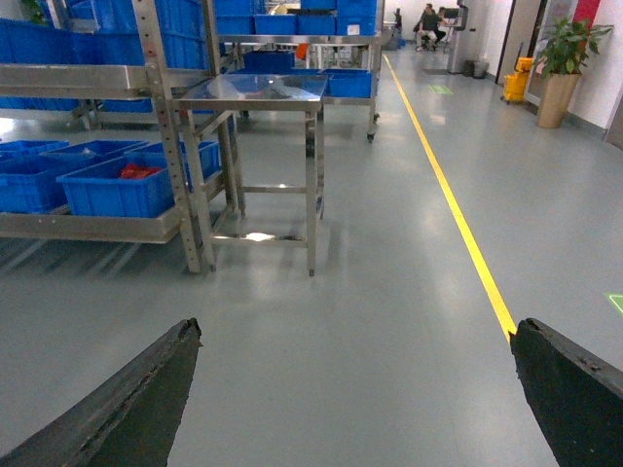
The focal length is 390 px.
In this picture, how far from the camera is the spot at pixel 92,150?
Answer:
2.30 m
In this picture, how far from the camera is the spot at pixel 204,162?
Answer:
2.10 m
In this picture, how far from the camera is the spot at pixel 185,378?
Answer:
0.09 m
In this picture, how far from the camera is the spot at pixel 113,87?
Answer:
1.23 m
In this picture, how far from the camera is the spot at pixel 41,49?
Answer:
1.51 m
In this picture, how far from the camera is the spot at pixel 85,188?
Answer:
1.48 m
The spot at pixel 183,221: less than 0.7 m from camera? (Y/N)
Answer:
N
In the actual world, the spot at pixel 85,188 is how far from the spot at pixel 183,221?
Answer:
0.38 m
